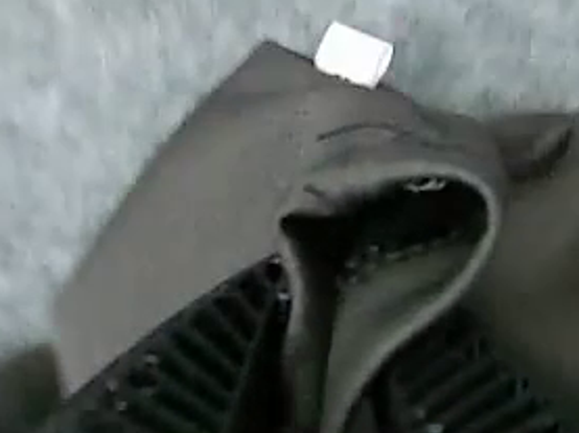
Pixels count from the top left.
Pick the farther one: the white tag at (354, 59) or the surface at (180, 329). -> The white tag at (354, 59).
